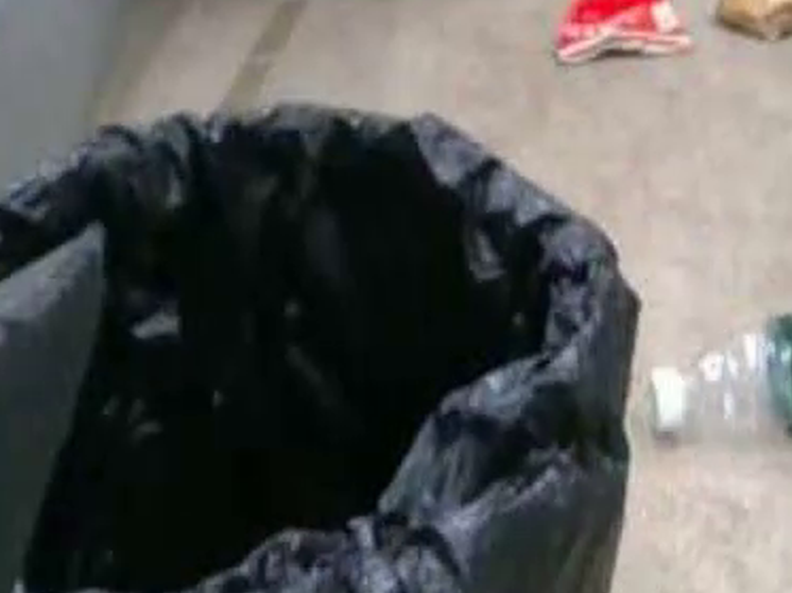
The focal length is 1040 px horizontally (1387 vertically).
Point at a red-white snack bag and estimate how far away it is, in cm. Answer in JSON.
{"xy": [621, 15], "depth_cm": 130.9}
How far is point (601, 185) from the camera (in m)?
1.036
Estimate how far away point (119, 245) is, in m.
0.447
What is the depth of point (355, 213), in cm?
45.1
